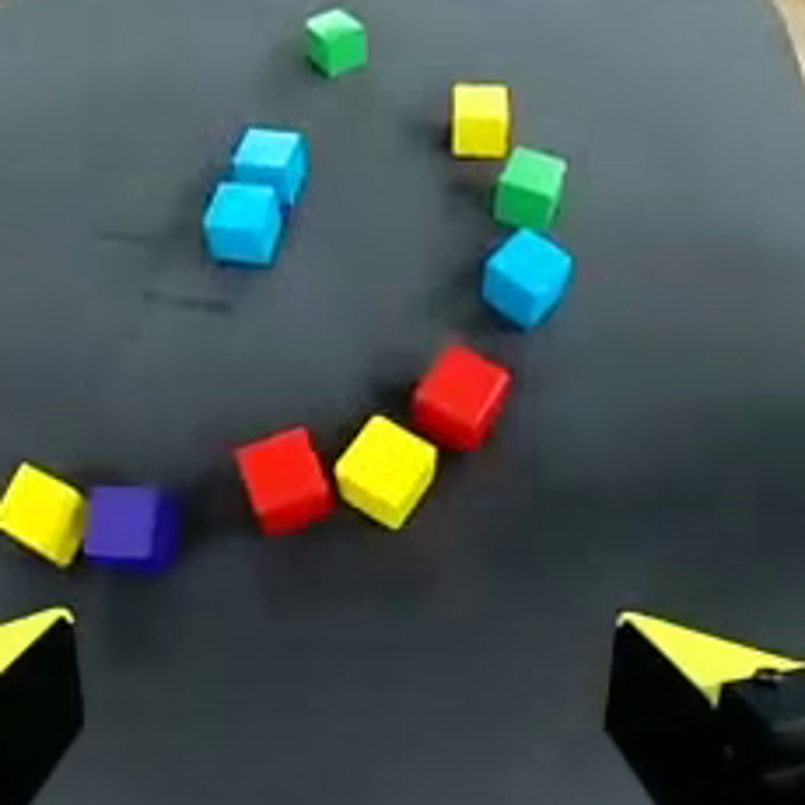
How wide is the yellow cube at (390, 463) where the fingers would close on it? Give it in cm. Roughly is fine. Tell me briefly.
Measured across, the yellow cube at (390, 463) comes to 3 cm.

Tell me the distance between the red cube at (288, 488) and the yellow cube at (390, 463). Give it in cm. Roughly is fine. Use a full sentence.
A string stretched from the red cube at (288, 488) to the yellow cube at (390, 463) would measure 4 cm.

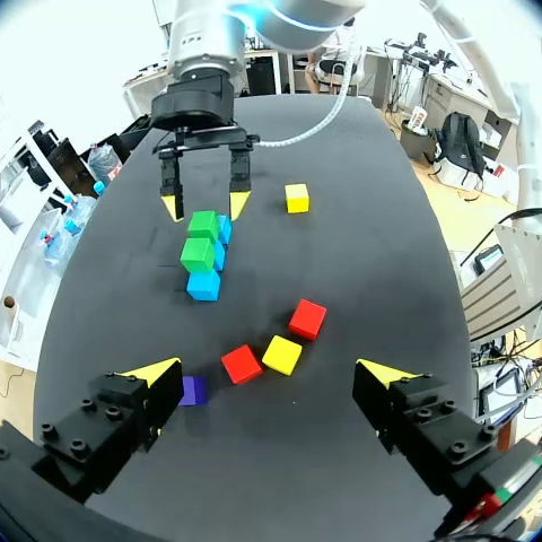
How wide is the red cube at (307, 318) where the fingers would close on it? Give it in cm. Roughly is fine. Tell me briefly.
Measured across, the red cube at (307, 318) comes to 3 cm.

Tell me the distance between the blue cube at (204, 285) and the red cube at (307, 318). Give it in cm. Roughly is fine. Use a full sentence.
A string stretched from the blue cube at (204, 285) to the red cube at (307, 318) would measure 12 cm.

